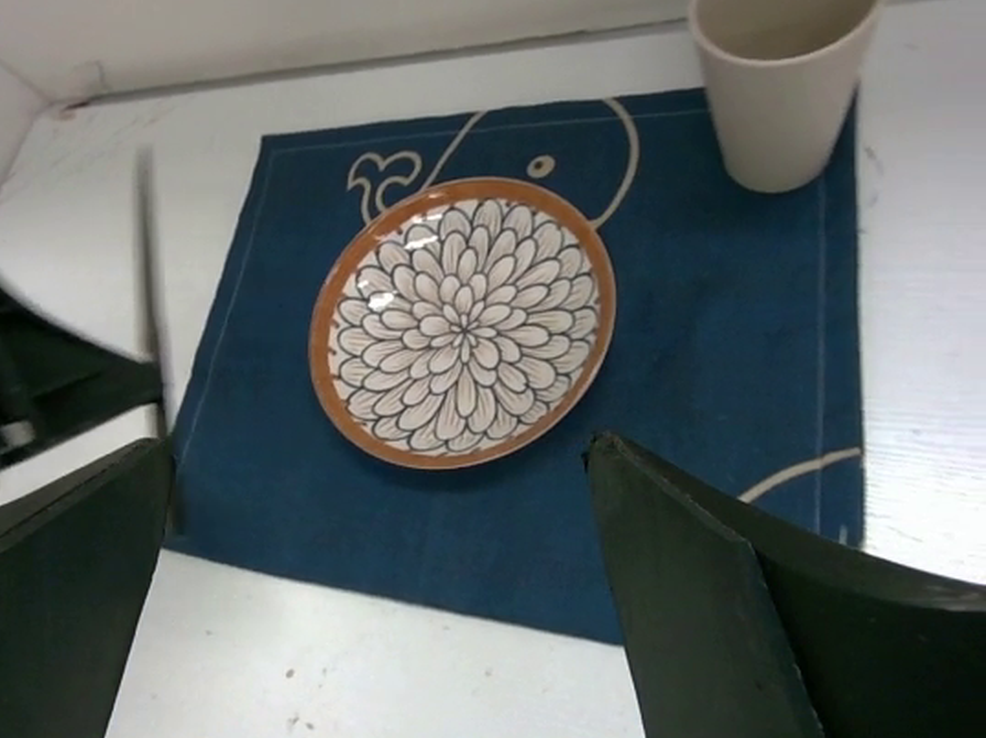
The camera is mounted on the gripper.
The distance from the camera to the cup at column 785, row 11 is 0.385 m.
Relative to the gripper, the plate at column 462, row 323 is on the right.
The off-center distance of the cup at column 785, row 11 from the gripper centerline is 0.212 m to the right.
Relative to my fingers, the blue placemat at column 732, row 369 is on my right.
